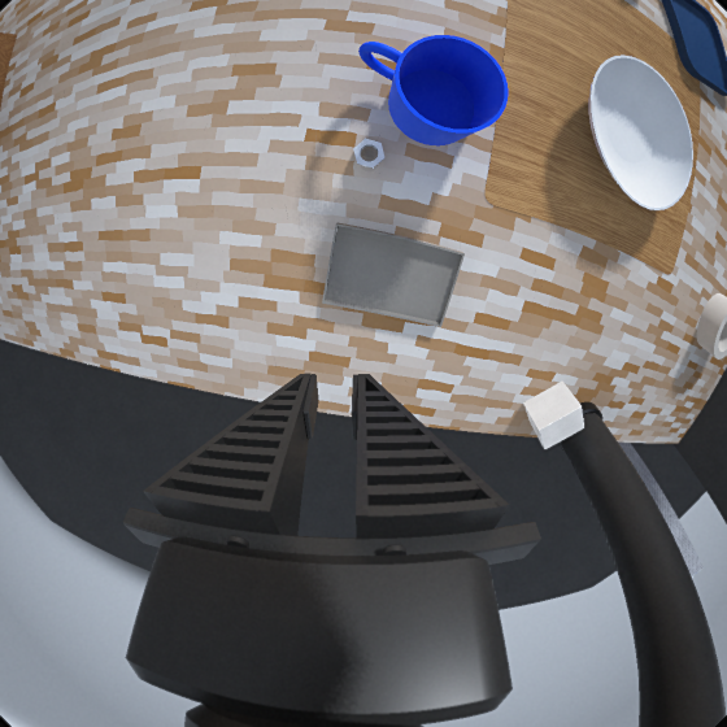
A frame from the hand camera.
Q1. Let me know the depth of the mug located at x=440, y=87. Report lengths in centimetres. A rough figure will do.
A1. 21 cm.

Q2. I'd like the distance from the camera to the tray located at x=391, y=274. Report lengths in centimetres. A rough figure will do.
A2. 31 cm.

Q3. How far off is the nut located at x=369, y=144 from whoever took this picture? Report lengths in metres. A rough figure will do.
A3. 0.24 m.

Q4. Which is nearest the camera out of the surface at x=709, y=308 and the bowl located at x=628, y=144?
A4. The bowl located at x=628, y=144.

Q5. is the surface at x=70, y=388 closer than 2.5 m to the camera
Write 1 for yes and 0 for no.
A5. 1

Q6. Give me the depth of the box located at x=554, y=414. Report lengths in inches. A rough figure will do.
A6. 14 in.

